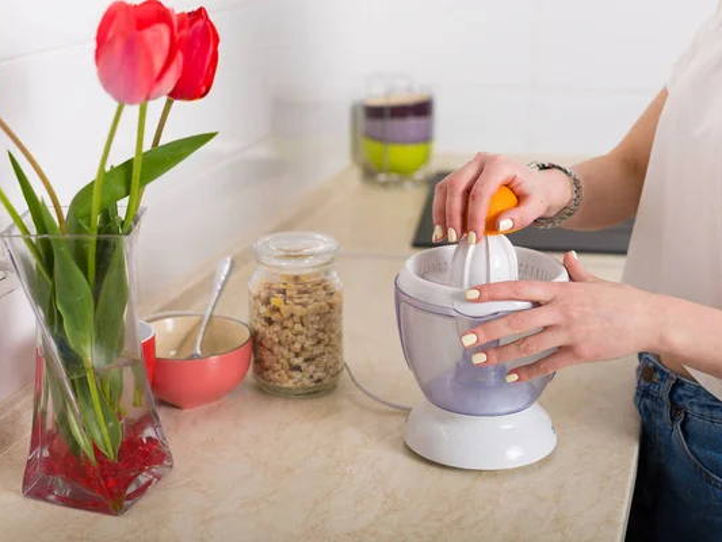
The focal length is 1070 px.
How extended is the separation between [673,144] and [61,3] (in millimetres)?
711

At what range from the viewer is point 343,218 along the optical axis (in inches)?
77.5

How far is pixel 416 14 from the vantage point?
228 cm

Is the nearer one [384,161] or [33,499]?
[33,499]

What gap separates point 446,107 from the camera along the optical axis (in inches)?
92.2

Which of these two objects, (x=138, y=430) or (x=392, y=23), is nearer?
(x=138, y=430)

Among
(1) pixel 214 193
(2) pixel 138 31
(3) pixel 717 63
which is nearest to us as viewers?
(2) pixel 138 31

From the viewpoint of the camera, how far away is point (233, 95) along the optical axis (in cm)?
164

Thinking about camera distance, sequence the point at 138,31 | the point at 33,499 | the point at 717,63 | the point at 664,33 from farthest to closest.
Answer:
the point at 664,33, the point at 717,63, the point at 33,499, the point at 138,31

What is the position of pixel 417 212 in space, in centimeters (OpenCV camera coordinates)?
(11, -11, 201)

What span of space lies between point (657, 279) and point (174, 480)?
2.07ft

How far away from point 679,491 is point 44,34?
2.80 ft

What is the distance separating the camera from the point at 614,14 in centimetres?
221

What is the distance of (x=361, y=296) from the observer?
62.0 inches

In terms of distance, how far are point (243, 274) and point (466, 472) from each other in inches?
26.2

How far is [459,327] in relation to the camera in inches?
39.6

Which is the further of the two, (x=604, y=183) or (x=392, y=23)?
(x=392, y=23)

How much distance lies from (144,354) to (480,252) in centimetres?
36

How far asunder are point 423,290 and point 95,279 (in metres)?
0.30

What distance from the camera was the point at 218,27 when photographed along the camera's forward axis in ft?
5.11

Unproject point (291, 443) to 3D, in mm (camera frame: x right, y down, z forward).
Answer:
(-72, 180, 1115)

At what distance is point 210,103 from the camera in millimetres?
1553

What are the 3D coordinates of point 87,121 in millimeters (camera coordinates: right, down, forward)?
(-317, -173, 1239)
